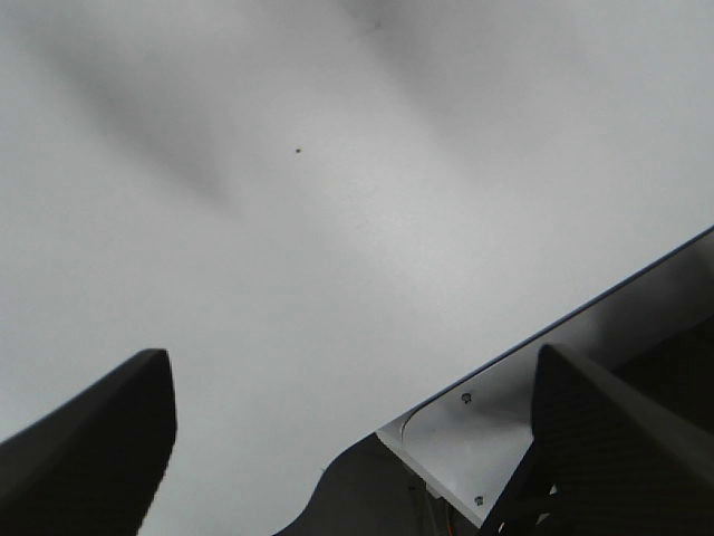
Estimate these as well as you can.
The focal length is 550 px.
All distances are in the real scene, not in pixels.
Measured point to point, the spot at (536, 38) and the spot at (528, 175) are 49mm apart.
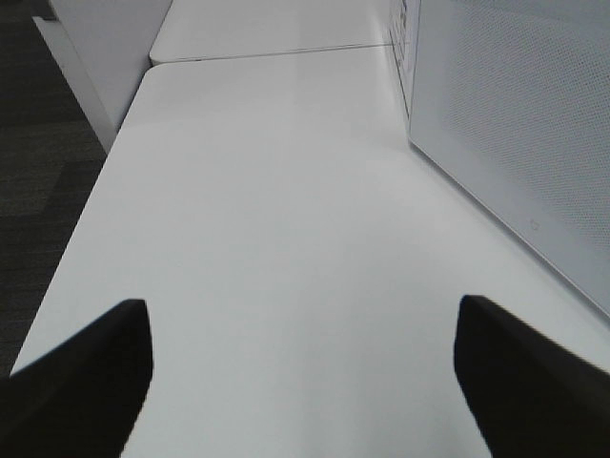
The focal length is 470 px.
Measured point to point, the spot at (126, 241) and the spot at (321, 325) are 220mm apart.
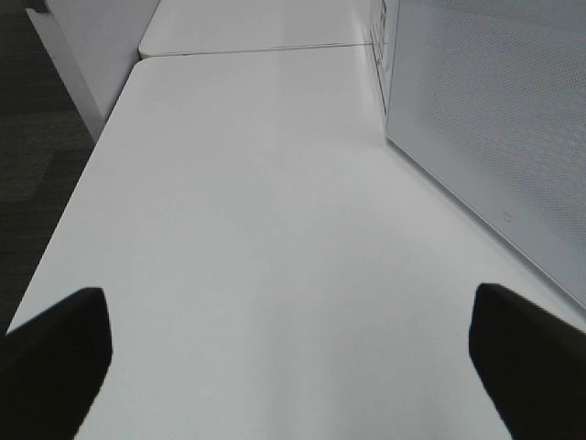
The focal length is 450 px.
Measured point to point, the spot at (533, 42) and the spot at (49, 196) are 1603mm apart.
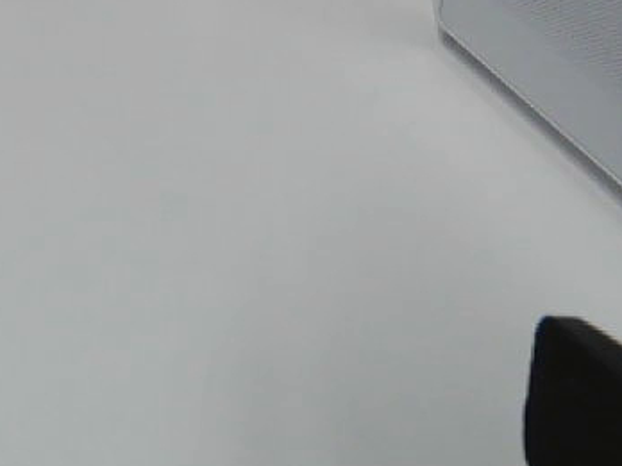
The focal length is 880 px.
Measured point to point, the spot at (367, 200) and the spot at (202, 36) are 166mm apart.
